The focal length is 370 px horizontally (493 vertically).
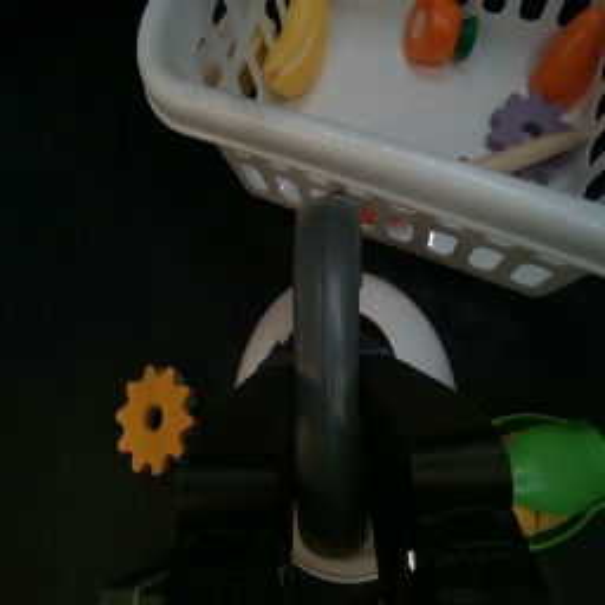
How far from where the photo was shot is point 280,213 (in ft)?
0.854

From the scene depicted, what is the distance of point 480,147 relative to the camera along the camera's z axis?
243 mm
